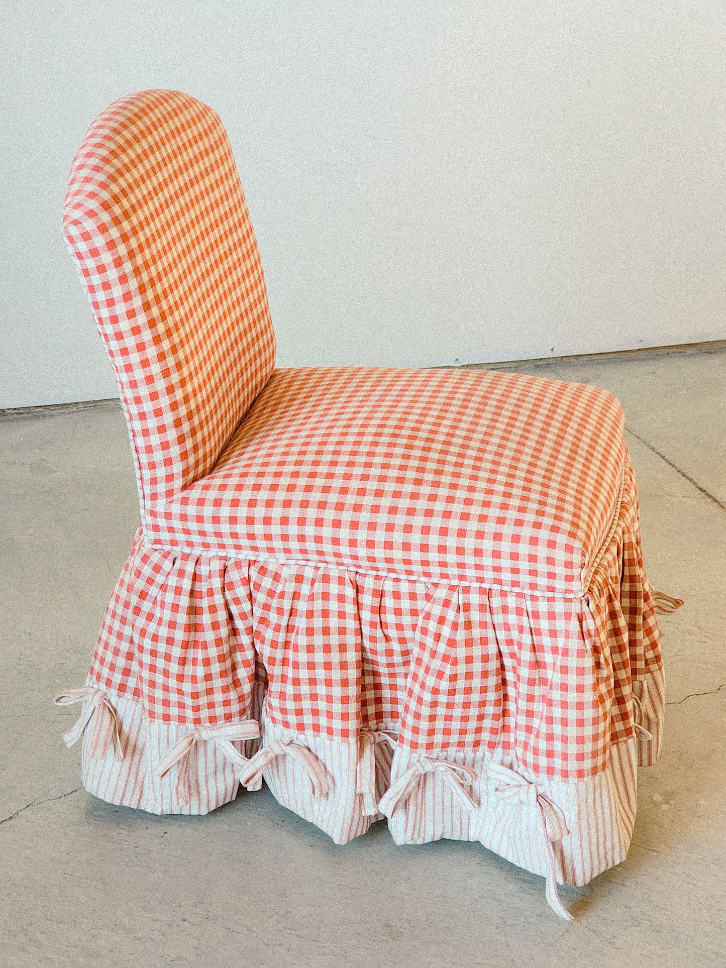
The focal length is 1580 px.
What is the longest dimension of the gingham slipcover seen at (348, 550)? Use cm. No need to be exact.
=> It measures roughly 97cm.
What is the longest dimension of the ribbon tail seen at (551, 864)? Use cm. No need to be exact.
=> It measures roughly 12cm.
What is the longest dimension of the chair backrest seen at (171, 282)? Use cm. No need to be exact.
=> It measures roughly 43cm.
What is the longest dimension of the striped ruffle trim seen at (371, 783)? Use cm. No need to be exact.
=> It measures roughly 64cm.
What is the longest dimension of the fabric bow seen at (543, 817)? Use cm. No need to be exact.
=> It measures roughly 18cm.
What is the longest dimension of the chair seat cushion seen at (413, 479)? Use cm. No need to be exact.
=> It measures roughly 52cm.
